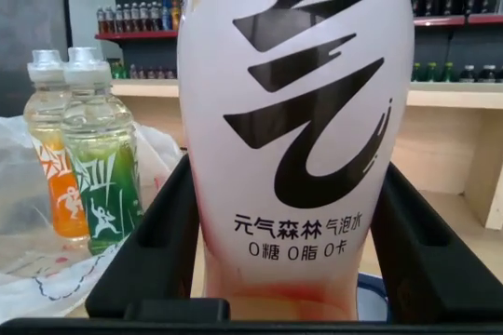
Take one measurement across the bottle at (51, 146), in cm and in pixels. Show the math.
Real size ≈ 21.2 cm
Edge pixels: (39, 50), (64, 238)
Size in pixels = √((64 − 39)² + (238 − 50)²) = 190 px
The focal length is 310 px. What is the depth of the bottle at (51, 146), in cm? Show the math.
Distance from the camera = focal length × real size ÷ size in pixels = 310 × 21.2 ÷ 190 = 34.6 cm
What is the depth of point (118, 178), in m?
0.302
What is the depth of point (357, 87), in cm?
6.5
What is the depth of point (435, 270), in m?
0.071
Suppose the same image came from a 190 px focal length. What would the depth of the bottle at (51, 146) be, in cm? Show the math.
Distance from the camera = focal length × real size ÷ size in pixels = 190 × 21.2 ÷ 190 = 21.2 cm
